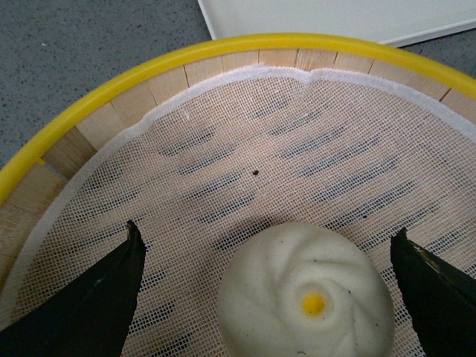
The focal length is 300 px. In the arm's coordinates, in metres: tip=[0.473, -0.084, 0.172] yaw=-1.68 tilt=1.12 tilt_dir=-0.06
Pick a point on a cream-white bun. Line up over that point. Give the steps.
Cream-white bun: at (305, 300)
Spot straight below the gripper: (263, 245)
Offset right in the picture ≈ 0.010 m
Offset up in the picture ≈ -0.021 m
Picture right, in the arm's axes = (cos(yaw), sin(yaw)) = (cos(-1.68), sin(-1.68)) = (-0.109, -0.994)
Picture up, in the arm's axes = (-sin(yaw), cos(yaw)) = (0.994, -0.109)
Move = offset right × picture right + offset up × picture up = 0.010 × (-0.109, -0.994) + (-0.021) × (0.994, -0.109) = (-0.022, -0.008) m
New position = tip + move = (0.473, -0.084) + (-0.022, -0.008) = (0.451, -0.092) m
Distance to move = √((-0.022)² + (-0.008)²) = 0.023 m
Lined up before the move (within 0.02 m)? 0.023 ≥ 0.02, so no
